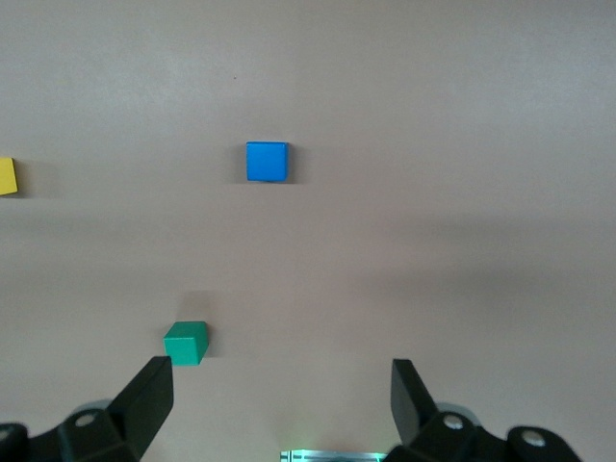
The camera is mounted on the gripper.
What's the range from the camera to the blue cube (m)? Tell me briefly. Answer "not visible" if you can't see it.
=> Close to 0.484 meters.
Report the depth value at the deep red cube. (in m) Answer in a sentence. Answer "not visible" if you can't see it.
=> not visible
